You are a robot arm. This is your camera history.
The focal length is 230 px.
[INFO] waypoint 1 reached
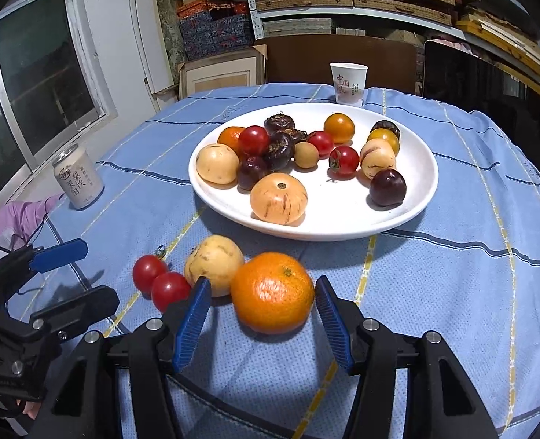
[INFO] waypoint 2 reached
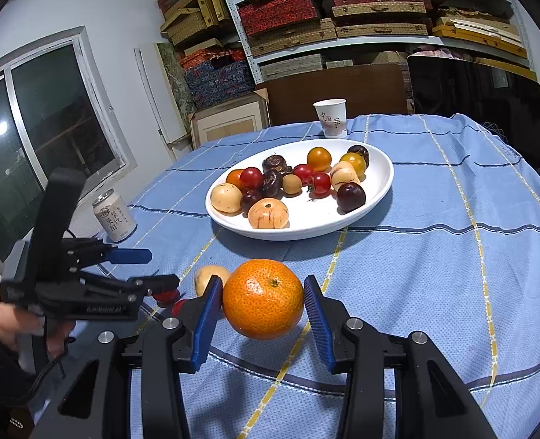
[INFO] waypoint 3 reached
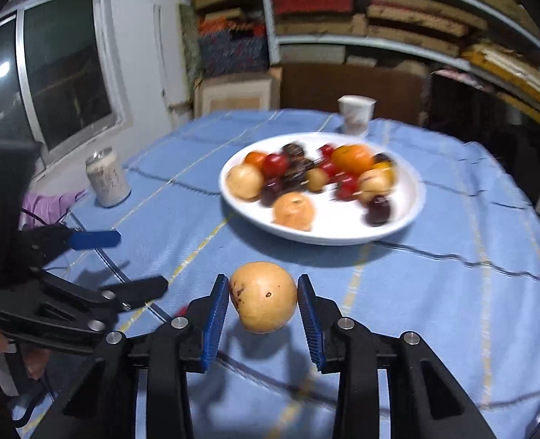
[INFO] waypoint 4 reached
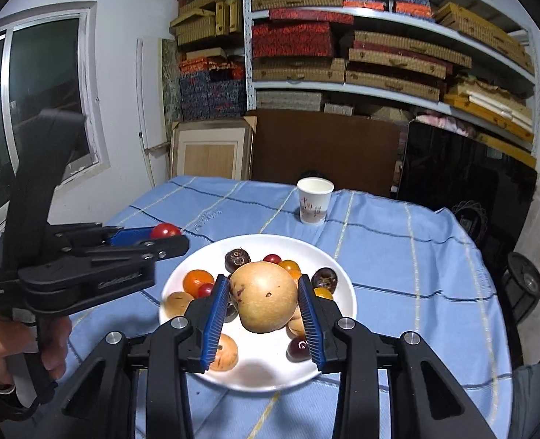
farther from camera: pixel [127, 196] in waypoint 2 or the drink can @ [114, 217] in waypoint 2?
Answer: pixel [127, 196] in waypoint 2
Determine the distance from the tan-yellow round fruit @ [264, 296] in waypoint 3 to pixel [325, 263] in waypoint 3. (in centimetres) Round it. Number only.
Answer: 11
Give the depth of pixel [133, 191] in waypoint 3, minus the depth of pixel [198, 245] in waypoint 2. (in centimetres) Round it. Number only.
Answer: 7
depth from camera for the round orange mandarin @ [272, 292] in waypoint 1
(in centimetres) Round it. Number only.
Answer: 11
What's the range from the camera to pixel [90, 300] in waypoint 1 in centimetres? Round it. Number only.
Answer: 8
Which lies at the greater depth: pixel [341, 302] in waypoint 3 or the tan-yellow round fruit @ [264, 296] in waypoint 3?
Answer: pixel [341, 302] in waypoint 3
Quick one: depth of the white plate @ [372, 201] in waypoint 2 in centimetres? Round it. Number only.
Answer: 20
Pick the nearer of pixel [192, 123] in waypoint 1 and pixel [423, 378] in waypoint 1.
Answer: pixel [423, 378] in waypoint 1
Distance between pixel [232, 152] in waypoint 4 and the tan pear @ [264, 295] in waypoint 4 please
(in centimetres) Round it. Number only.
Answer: 132
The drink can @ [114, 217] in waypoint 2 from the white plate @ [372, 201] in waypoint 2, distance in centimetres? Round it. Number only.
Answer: 41
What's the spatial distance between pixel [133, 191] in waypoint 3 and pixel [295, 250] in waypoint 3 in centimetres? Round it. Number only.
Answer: 31
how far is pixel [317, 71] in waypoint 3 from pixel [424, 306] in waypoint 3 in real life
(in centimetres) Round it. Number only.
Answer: 131
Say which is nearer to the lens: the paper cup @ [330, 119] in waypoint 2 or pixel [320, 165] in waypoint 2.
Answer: pixel [320, 165] in waypoint 2
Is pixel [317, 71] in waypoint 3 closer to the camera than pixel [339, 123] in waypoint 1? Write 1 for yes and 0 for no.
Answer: 0
